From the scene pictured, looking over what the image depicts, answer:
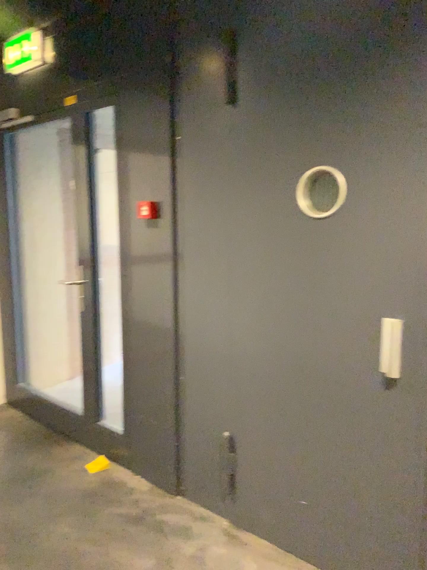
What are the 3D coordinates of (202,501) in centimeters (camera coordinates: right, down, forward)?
(-6, 110, 240)

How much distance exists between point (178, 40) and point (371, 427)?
73.8 inches

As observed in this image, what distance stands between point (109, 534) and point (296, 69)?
2.17m

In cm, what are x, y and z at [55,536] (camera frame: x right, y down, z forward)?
(-73, 117, 218)

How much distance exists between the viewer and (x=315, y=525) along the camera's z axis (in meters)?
1.97

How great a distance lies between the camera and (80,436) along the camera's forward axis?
3.05 m

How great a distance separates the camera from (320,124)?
1.78m

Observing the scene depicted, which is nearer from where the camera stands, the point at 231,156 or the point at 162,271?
the point at 231,156

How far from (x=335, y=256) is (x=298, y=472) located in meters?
0.93

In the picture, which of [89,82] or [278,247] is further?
[89,82]

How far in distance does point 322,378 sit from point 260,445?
479 millimetres

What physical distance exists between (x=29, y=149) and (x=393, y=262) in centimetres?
312

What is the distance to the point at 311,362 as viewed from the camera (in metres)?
1.91

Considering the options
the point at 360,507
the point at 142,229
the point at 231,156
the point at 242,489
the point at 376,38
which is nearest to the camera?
the point at 376,38

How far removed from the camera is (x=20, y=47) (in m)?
2.91

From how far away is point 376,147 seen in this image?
65.0 inches

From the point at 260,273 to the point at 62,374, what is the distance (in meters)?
2.56

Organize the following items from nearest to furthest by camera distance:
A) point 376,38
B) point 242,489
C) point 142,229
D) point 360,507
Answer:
point 376,38 < point 360,507 < point 242,489 < point 142,229

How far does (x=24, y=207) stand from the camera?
379 cm

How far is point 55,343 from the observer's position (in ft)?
12.9

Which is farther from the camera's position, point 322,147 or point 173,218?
point 173,218

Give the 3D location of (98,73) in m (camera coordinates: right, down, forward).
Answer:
(-0.63, -1.13, 2.55)

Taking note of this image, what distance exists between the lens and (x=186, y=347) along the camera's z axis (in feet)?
7.76
